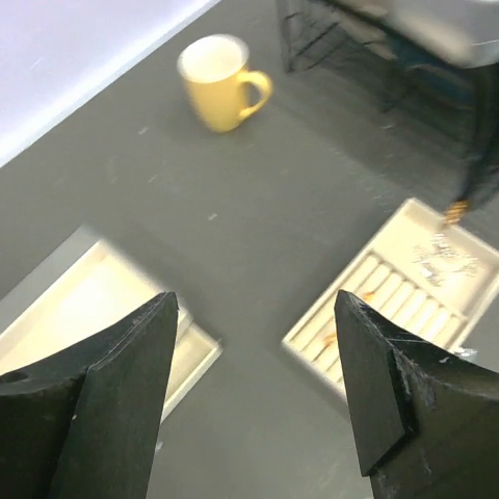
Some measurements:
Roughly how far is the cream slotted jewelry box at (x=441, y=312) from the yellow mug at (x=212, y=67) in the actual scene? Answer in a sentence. The segment joining the cream slotted jewelry box at (x=441, y=312) and the yellow mug at (x=212, y=67) has a length of 404 millimetres.
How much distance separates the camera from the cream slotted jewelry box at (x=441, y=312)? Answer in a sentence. The cream slotted jewelry box at (x=441, y=312) sits 428 millimetres from the camera.
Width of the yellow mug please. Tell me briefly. The yellow mug has a width of 88 millimetres.
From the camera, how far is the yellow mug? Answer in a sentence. From where the picture was taken, the yellow mug is about 521 millimetres away.
